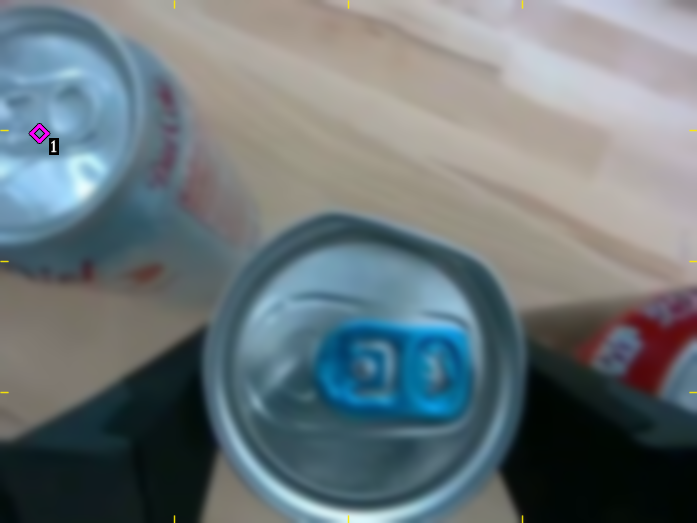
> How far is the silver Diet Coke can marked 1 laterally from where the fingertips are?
It comes to 68 mm to the left.
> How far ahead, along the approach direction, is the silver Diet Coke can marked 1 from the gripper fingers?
Close to 5 mm.
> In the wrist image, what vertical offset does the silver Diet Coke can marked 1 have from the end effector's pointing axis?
Moving 47 mm up aligns it.
